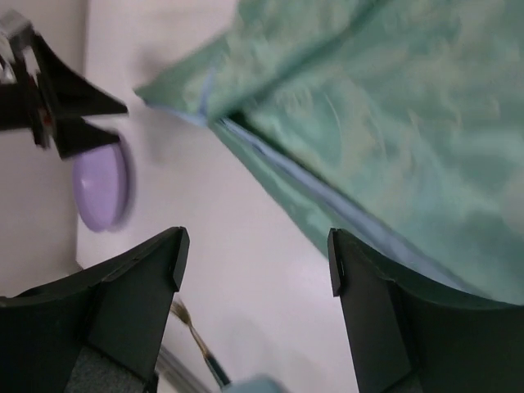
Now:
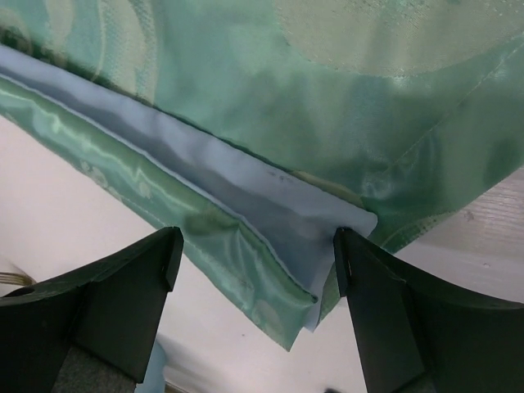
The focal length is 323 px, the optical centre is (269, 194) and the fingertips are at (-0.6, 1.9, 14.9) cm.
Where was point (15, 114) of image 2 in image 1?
[298, 207]
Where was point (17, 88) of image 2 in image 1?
[309, 193]
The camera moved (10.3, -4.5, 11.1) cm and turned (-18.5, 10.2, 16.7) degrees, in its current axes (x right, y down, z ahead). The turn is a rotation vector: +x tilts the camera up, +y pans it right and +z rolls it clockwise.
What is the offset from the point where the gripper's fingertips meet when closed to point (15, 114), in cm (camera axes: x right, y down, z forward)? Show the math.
Match in image 1: (298, 207)
Lens distortion: small
With the camera's turn undone = (298, 207) rotated by (18.5, -10.2, -16.7) degrees = (228, 101)
Parallax in x = 228 - 15 = 213 px
Pixels from centre = 228 - 269 = -41 px
Depth = (focal length * move right - pixels from centre * move ahead) / parallax = (323 * 10.3 - (-41) * 11.1) / 213 = (3326.9 - (-455.1)) / 213 = 3782 / 213 = 17.8 cm
Right of the camera ≈ -14.3 cm
Down from the camera ≈ -4.5 cm
Offset = (right, down, depth) - fingertips = (-14.3, -4.5, 17.8) - (-0.6, 1.9, 14.9) = (-13.7, -6.4, 2.9) cm
Between the fingers? no
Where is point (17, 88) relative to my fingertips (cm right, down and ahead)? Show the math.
Match in image 1: (309, 193)
Lens distortion: small
With the camera's turn undone = (309, 193) rotated by (18.5, -10.2, -16.7) degrees = (234, 83)
Parallax in x = 234 - 17 = 217 px
Pixels from centre = 234 - 269 = -35 px
Depth = (focal length * move right - pixels from centre * move ahead) / parallax = (323 * 10.3 - (-35) * 11.1) / 217 = (3326.9 - (-388.5)) / 217 = 3715.4 / 217 = 17.1 cm
Right of the camera ≈ -13.6 cm
Down from the camera ≈ -5.7 cm
Offset = (right, down, depth) - fingertips = (-13.6, -5.7, 17.1) - (-0.6, 1.9, 14.9) = (-13.0, -7.6, 2.2) cm
Between the fingers? no
